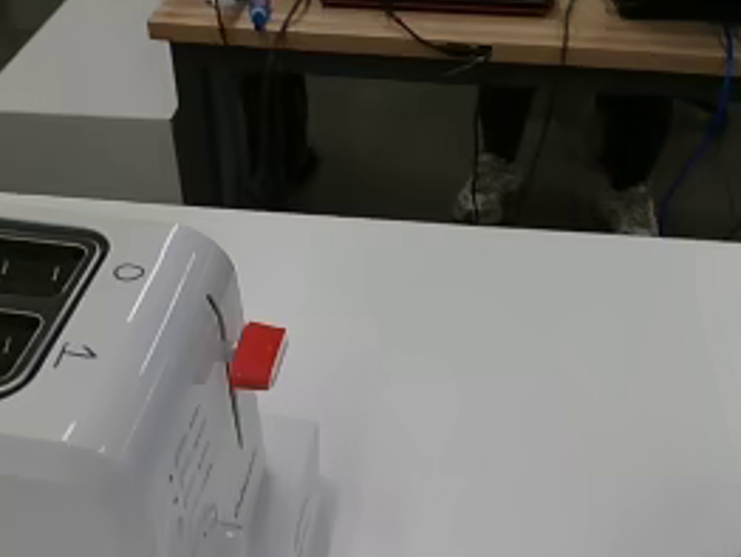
From this vantage point, how far off is the lever? Reply in plain English.
Answer: That's 393mm.
Width of the lever please. Reply in plain English.
Answer: Something like 23mm.
How far back from the lens is the toaster? Reply in plain English.
Answer: The toaster sits about 317mm away.
